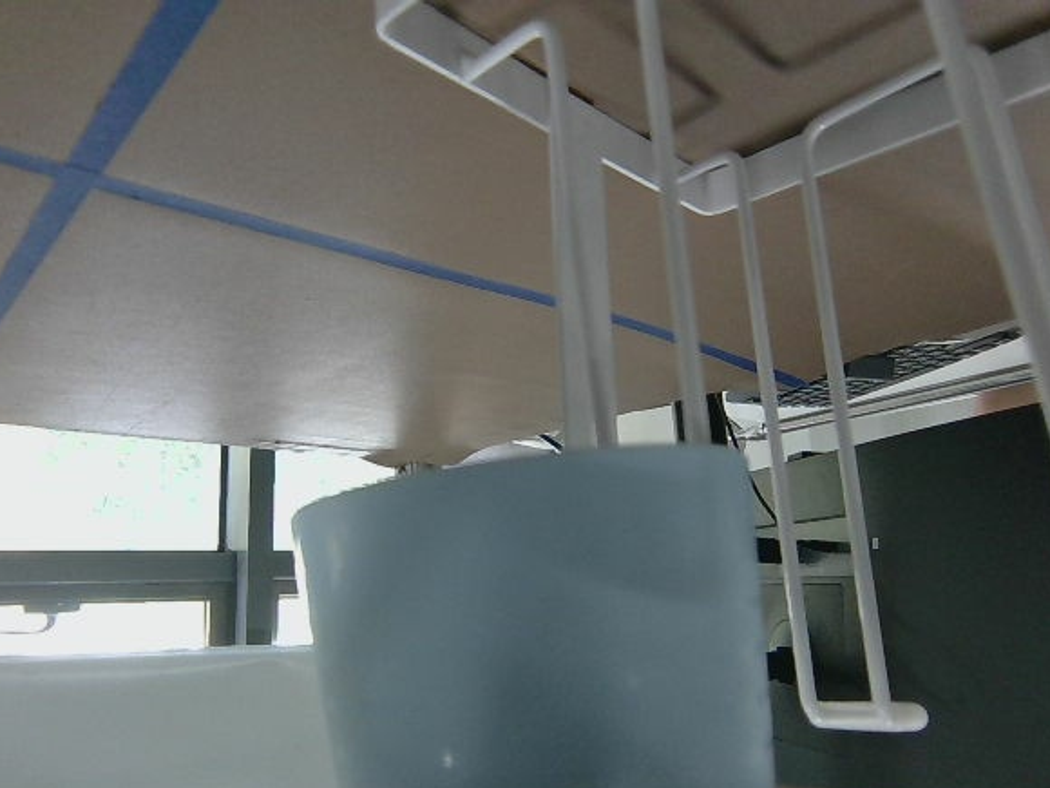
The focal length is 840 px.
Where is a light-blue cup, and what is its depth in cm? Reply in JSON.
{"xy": [538, 625], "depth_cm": 9.2}
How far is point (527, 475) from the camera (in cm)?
9.2
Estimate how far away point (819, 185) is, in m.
0.270
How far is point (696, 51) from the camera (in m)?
0.200
